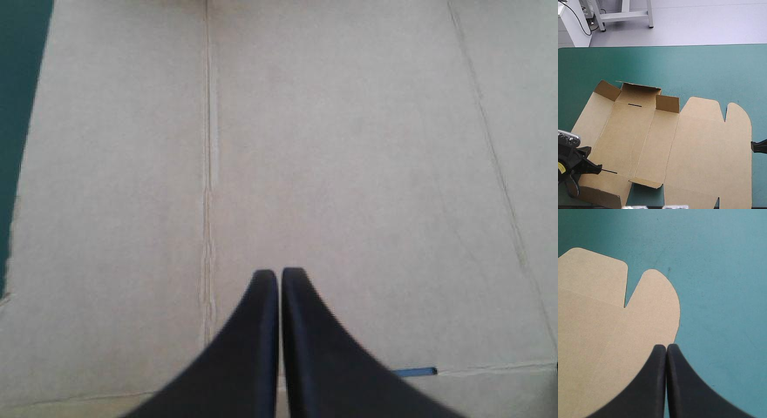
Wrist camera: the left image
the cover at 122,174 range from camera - 10.7 inches
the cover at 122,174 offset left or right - 3.8 inches left
